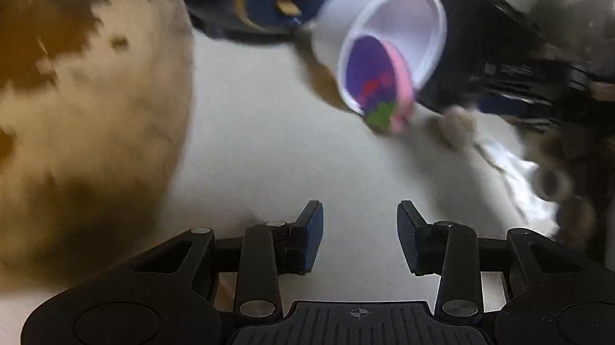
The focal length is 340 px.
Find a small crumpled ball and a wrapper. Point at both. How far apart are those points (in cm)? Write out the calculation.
Small crumpled ball: at (456, 126), depth ≈ 39.9 cm
Wrapper: at (385, 94), depth ≈ 34.1 cm
Difference across the image ≈ 9.7 cm
Depth difference = 39.9 - 34.1 = 5.8 cm
Distance = sqrt(difference across the image^2 + depth difference^2) = sqrt(9.7^2 + 5.8^2) = 11.3 cm
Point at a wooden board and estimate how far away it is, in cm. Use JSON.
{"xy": [77, 108], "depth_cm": 13.7}
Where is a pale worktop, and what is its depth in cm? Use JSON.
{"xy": [275, 154], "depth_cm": 26.7}
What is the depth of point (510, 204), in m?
0.39
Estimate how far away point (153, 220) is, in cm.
16.7
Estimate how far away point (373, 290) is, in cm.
21.6
